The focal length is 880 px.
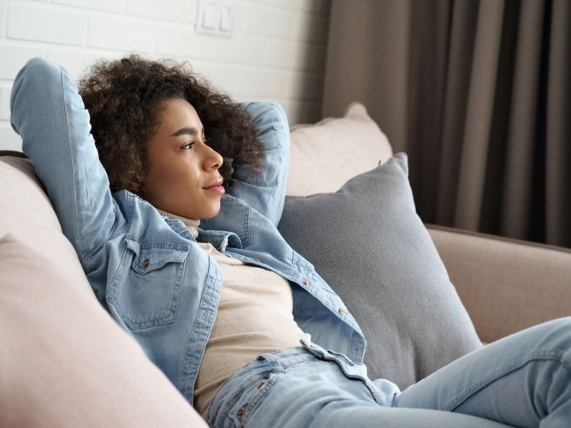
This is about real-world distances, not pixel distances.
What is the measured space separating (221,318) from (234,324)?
24 millimetres

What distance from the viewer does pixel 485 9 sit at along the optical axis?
2.56 meters

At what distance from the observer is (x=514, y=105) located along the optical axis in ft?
8.47

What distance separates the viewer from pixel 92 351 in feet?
2.90

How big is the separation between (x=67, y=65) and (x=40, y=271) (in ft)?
3.47

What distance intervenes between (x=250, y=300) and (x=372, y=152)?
3.18 feet

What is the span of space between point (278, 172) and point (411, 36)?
121 cm

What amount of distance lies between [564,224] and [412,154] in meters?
0.57

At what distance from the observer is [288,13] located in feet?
8.65

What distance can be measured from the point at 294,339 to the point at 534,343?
0.40 m

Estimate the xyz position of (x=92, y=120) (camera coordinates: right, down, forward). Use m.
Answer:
(-0.35, -0.17, 1.60)

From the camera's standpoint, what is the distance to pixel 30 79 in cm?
134

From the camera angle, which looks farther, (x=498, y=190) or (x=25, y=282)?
(x=498, y=190)

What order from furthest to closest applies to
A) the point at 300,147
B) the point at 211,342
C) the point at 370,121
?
the point at 370,121 → the point at 300,147 → the point at 211,342

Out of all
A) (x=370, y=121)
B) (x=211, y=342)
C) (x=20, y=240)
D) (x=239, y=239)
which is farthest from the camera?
(x=370, y=121)

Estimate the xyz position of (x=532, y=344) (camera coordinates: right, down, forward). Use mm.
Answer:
(324, 171, 1150)

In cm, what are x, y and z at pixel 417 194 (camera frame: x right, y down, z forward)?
(43, -6, 289)

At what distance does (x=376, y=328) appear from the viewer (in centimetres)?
169

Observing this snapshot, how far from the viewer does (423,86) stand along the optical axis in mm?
2861

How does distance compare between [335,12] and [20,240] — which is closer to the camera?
[20,240]

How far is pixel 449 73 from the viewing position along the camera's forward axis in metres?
2.73

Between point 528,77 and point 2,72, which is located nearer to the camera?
point 2,72

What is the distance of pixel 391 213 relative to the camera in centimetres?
184
